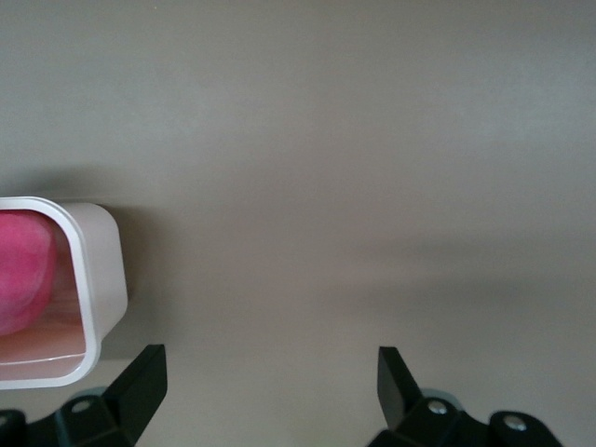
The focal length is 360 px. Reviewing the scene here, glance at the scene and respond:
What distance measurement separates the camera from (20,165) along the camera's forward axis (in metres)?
0.535

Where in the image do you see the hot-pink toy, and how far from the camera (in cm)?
[23,270], 43.7 cm

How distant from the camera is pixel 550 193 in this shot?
533 millimetres

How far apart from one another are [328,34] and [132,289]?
18.93 inches

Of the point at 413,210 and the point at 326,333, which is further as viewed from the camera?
the point at 326,333

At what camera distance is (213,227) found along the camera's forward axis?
54.8cm

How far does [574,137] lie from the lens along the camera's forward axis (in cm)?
51.8

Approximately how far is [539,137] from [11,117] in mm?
772

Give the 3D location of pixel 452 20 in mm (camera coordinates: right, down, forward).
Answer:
(210, -283, 493)

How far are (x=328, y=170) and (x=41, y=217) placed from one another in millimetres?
386

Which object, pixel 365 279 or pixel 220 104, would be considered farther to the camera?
pixel 365 279

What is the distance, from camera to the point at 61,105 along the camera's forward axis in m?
0.520

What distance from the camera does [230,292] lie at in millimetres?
566

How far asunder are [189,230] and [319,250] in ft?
0.660

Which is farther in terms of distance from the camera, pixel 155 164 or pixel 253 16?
pixel 155 164

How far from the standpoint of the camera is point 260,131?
0.523 m

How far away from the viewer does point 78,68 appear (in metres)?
0.510

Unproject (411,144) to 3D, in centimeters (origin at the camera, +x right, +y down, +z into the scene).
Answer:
(16.1, -11.7, 52.3)
